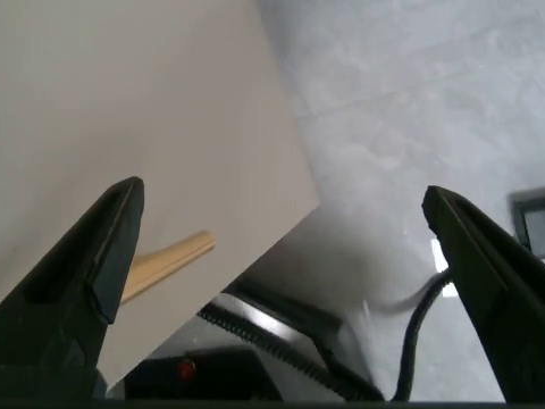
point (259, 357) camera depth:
56.9cm
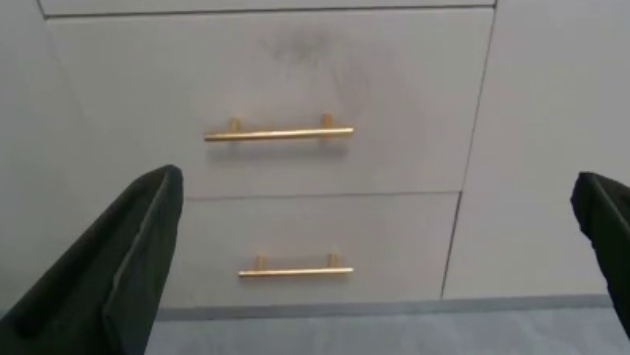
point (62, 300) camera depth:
10.1cm
